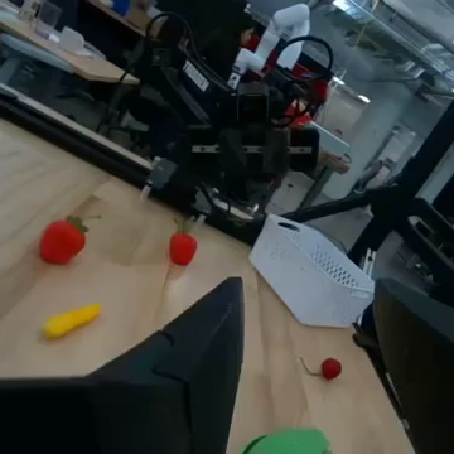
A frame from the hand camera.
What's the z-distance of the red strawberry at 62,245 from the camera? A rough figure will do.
16 in from the camera.
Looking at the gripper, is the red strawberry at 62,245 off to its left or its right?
Easy: left.
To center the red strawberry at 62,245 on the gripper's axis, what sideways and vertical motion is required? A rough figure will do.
Go 9 in to the left and 4 in down.
